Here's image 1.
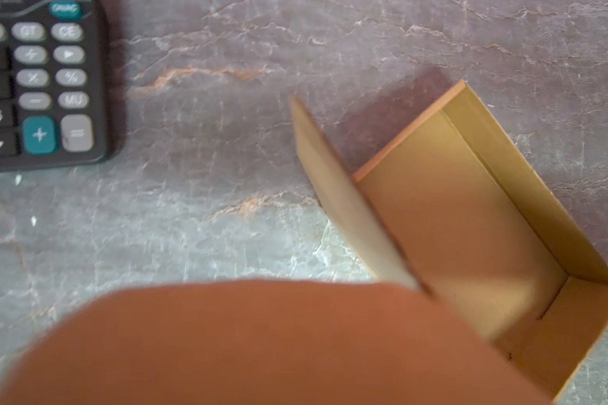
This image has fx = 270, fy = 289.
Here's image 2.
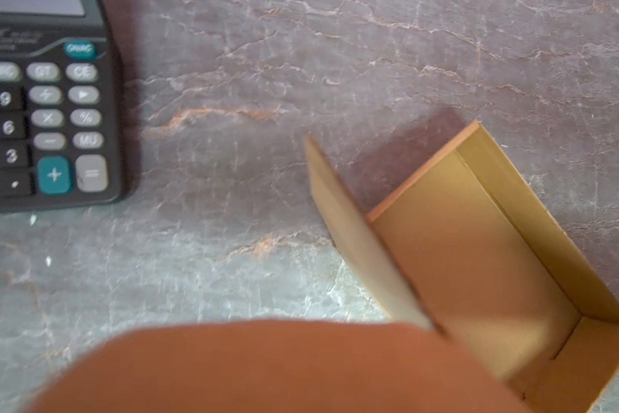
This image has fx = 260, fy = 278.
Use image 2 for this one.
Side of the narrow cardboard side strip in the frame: right.
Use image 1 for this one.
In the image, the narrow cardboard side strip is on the right.
